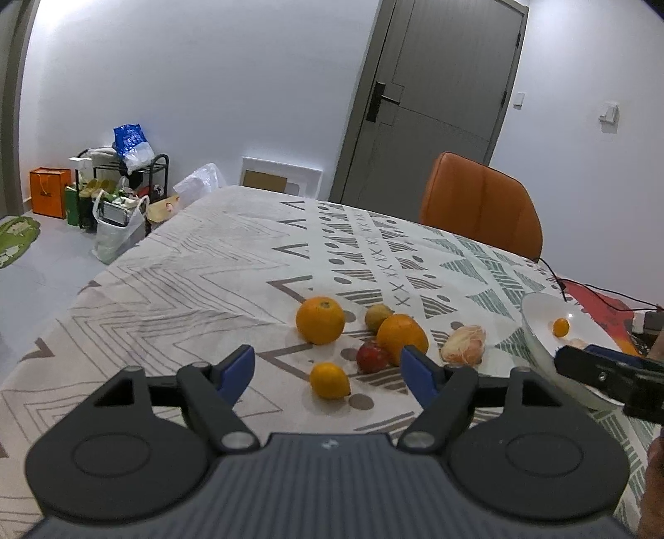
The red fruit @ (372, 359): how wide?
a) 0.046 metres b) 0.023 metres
b) 0.023 metres
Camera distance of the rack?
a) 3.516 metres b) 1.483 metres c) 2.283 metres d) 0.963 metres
b) 1.483 metres
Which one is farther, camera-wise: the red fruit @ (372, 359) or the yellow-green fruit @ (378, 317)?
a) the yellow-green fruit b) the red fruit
a) the yellow-green fruit
